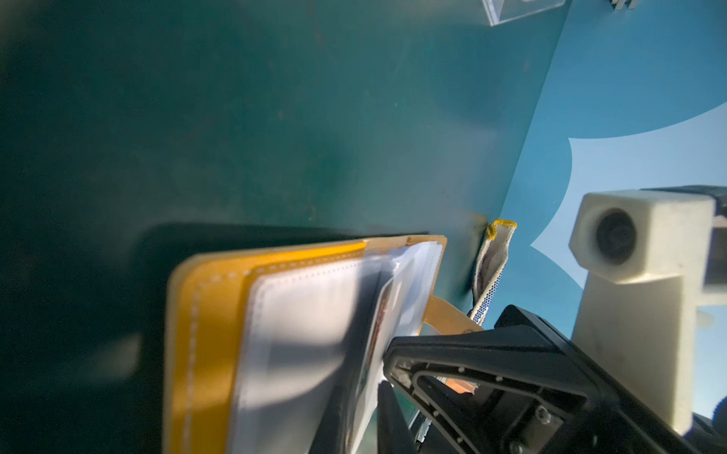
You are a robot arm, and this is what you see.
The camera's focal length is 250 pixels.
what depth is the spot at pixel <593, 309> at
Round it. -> The distance from the camera to the spot at pixel <593, 309> is 12 centimetres.
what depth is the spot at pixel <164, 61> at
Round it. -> The distance from the camera to the spot at pixel <164, 61> is 4 centimetres.
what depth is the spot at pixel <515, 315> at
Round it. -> The distance from the camera to the spot at pixel <515, 315> is 16 centimetres.
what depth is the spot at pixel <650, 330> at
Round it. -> The distance from the camera to the spot at pixel <650, 330> is 10 centimetres.
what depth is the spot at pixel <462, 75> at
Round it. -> The distance from the camera to the spot at pixel <462, 75> is 13 centimetres.
